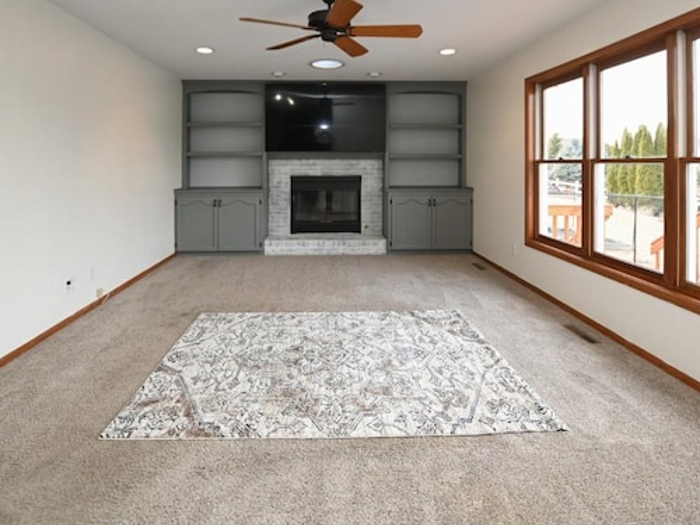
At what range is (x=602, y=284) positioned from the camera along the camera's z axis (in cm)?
429

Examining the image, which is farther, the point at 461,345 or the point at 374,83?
the point at 374,83

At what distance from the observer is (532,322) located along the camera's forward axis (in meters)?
4.54

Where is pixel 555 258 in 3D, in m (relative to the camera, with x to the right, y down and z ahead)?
(1.93, -0.04, 5.22)

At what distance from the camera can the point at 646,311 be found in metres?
3.69

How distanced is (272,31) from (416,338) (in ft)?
10.2

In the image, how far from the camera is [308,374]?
3411 millimetres

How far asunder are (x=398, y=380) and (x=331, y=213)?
5.71m

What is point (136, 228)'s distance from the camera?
20.9 ft

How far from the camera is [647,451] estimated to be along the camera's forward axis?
2427mm

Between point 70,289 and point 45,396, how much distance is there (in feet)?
5.65

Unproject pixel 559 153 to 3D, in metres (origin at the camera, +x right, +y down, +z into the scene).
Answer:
(2.06, -1.08, 5.46)

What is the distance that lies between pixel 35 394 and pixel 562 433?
280cm

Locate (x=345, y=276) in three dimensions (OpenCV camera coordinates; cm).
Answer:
(-6, 17, 660)

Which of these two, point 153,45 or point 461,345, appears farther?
point 153,45

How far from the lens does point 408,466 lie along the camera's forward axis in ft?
7.66

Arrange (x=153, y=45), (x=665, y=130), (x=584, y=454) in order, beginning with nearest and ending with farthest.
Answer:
(x=584, y=454) < (x=665, y=130) < (x=153, y=45)

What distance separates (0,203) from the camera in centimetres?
360

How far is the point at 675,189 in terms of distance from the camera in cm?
352

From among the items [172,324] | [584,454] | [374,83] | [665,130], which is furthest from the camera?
[374,83]

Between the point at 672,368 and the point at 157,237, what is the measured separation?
5947mm

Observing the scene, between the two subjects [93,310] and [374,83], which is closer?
[93,310]

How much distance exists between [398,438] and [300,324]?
2.08 metres
